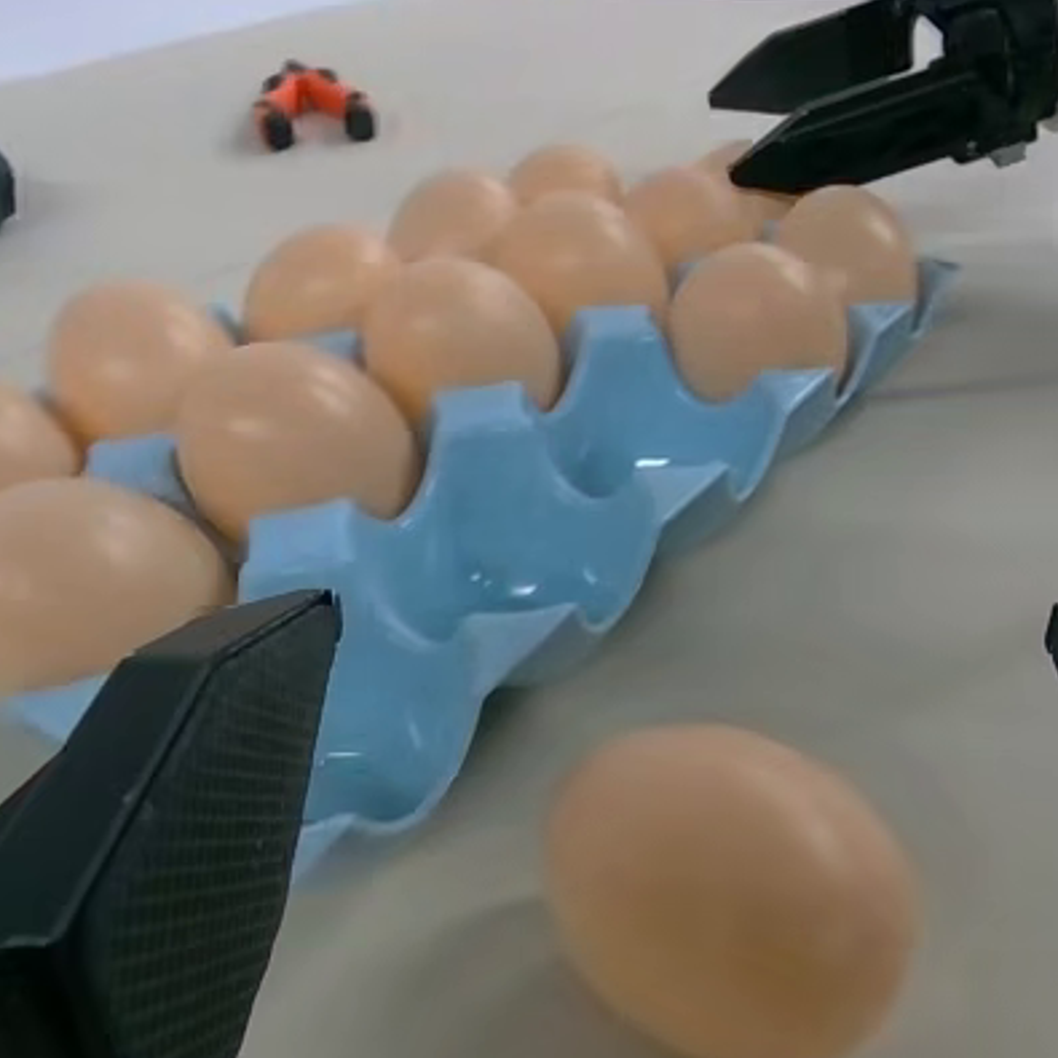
Question: The egg seen at (735,903) width, in centimetres? Format: JSON
Answer: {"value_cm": 4.9}

